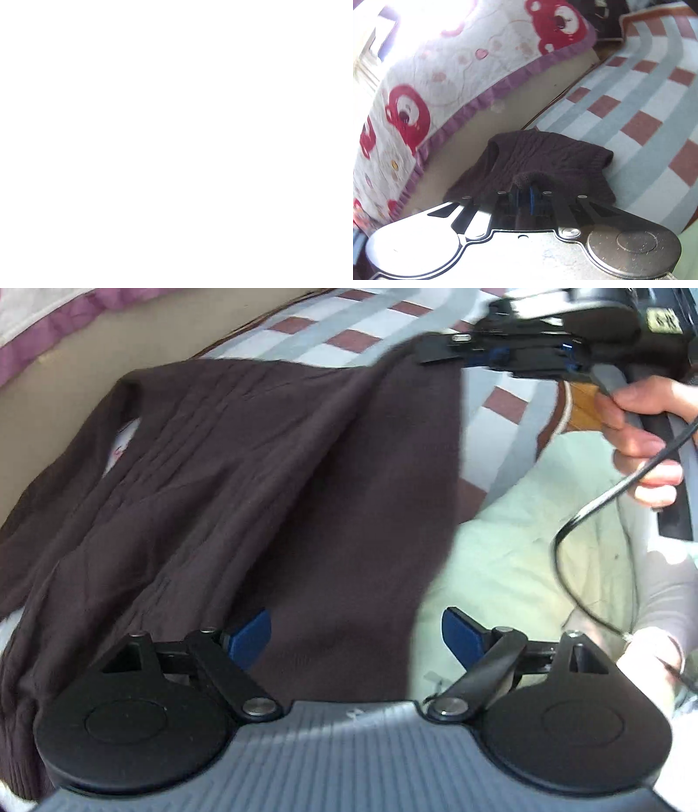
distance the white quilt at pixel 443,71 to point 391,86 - 23.2 cm.
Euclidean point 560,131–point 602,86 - 19.1 cm.
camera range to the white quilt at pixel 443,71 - 41.7 cm.
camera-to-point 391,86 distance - 40.7 cm.
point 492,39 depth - 39.9 cm.
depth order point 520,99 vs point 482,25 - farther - Point 520,99.
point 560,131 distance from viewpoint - 41.0 cm.
